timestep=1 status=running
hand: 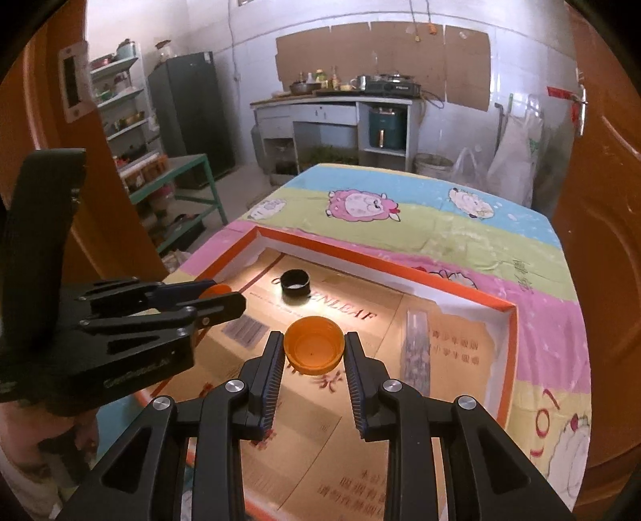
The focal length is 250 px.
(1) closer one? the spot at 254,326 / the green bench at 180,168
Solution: The spot at 254,326
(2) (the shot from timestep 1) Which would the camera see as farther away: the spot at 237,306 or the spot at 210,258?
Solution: The spot at 210,258
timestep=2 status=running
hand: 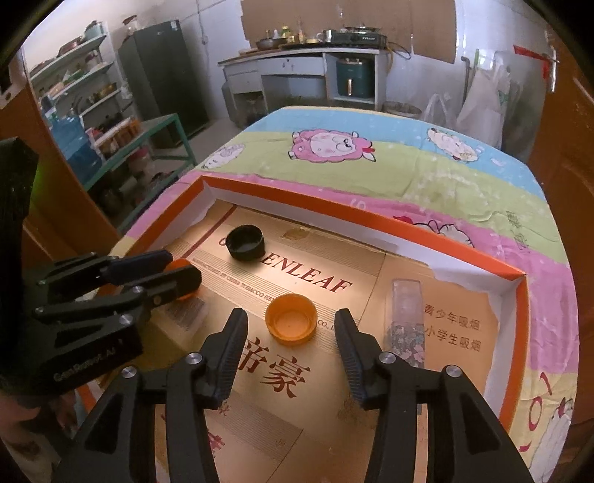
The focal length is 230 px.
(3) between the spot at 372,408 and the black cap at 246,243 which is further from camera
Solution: The black cap at 246,243
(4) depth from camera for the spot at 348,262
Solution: 162 millimeters
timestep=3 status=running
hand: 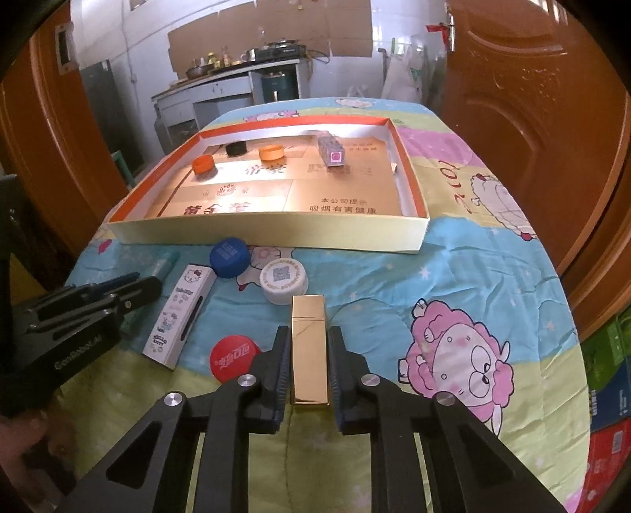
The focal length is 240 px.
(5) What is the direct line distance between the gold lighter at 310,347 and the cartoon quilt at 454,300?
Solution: 99 millimeters
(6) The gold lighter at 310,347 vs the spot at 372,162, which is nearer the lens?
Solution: The gold lighter at 310,347
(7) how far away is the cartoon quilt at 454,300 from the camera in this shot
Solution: 139 millimeters
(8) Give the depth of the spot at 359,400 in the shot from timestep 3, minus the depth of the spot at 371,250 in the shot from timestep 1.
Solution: -218 millimeters
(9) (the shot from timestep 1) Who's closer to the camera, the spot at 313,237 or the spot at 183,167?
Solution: The spot at 313,237
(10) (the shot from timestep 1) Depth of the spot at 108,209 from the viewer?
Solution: 201 millimeters
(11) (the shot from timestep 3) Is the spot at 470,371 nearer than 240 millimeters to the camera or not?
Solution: Yes
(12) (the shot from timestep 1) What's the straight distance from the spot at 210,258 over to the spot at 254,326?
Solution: 143 millimeters
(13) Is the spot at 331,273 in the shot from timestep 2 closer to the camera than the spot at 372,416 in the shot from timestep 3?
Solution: No
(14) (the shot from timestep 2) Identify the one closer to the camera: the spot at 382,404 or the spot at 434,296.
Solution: The spot at 382,404
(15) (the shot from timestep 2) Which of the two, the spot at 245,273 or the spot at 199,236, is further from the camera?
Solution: The spot at 199,236
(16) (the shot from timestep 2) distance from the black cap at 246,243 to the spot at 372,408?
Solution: 148 millimeters
